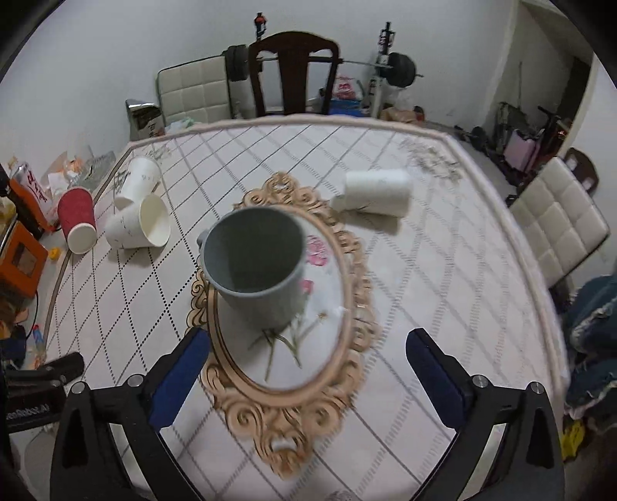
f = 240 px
| point x=459, y=91 behind point x=245, y=179 (depth) (inches) | 53.4 |
| point x=287, y=154 behind point x=337, y=442 (depth) (inches) | 9.2 |
| point x=114, y=318 behind point x=229, y=399 (depth) (inches) | 1.3 |
| dist point x=114, y=318 to point x=229, y=399 (inches) | 7.6 |
| point x=287, y=171 range from camera (inches) | 15.2 |
| line length point x=245, y=179 to point x=287, y=171 (inches) | 2.9 |
| spatial distance point x=337, y=442 to point x=287, y=154 (inches) | 17.8 |
